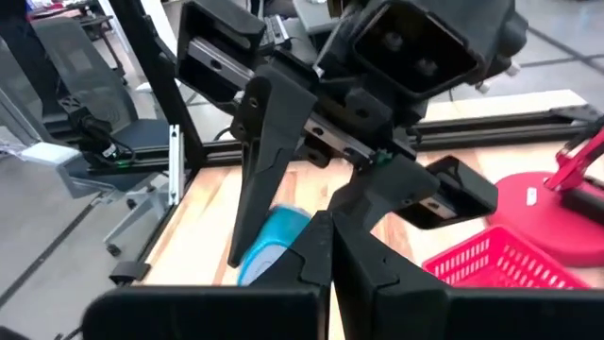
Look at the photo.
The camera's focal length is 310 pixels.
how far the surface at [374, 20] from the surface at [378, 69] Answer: It comes to 26 millimeters.
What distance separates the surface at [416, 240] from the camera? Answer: Close to 413 millimeters.
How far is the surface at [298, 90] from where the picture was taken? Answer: I'd estimate 128 millimeters.
